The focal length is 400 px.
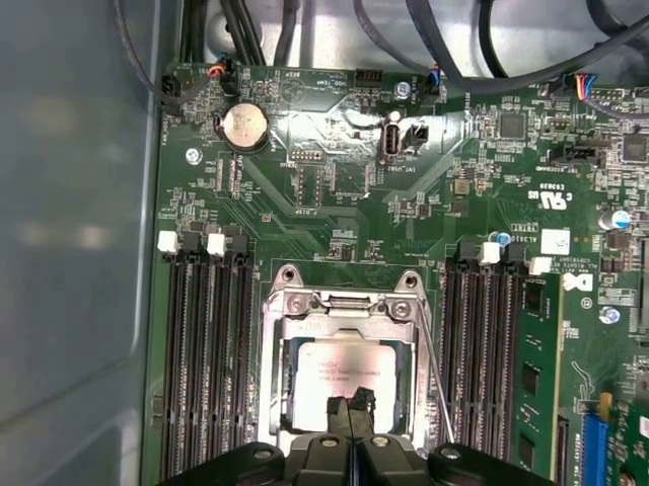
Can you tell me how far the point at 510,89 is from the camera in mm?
181

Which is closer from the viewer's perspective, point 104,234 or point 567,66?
point 104,234

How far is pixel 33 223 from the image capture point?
0.113 metres

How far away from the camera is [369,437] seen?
116 mm

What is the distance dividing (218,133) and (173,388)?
11.9cm

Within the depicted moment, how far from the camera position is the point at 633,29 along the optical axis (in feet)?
0.557

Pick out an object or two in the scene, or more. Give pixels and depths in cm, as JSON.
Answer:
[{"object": "cpu", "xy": [340, 378], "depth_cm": 17.8}, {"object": "motherboard", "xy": [325, 182], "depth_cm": 18.8}]

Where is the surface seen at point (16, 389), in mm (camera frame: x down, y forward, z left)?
(39, 109, 84)

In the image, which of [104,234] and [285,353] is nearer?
[104,234]

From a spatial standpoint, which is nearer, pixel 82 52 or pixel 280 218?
pixel 82 52

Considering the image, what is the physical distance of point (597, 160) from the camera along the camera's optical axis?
0.188m

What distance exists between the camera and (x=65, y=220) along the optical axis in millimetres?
127

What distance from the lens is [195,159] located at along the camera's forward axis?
0.186 meters

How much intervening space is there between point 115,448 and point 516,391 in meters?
0.178

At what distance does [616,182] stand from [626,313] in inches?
2.44

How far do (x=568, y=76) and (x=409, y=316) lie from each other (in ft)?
0.421

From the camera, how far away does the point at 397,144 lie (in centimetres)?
17.5

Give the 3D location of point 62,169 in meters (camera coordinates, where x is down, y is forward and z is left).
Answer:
(-0.025, 0.124, 0.082)
